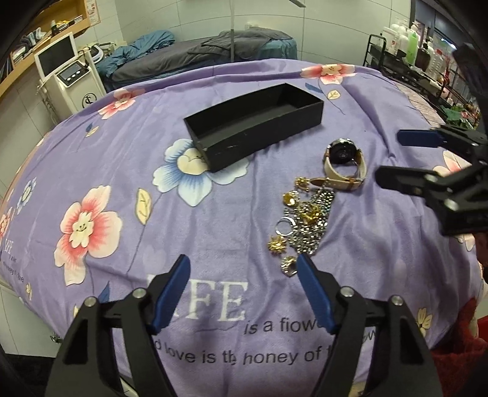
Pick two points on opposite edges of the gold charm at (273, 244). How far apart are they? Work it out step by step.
True span ≈ 1.8 cm
Edge pixels: (267, 244), (286, 244)
Span in the image = 286 - 267 = 19 px
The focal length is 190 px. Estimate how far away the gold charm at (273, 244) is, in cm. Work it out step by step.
Distance = focal length × true span / span in the image = 190 × 1.8 / 19 = 18.0 cm
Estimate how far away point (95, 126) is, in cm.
37.0
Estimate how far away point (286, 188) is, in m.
0.207
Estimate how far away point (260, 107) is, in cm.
29.5
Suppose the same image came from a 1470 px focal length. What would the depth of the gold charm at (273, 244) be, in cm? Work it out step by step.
Distance = focal length × true span / span in the image = 1470 × 1.8 / 19 = 139.3 cm
